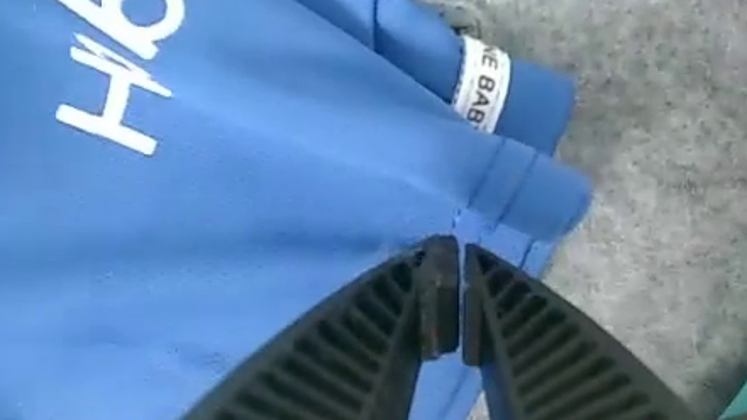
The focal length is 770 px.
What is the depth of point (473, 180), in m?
0.142
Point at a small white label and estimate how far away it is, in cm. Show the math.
Position in the image: (483, 83)
Edges: (458, 81), (509, 88)
Size in the image = sqrt((509 - 458)^2 + (88 - 81)^2) = 51 px
True size ≈ 1.1 cm
Depth = focal length * true size / size in the image = 770 * 1.1 / 51 = 16.6 cm
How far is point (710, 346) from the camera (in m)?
0.185
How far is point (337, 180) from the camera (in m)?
0.142
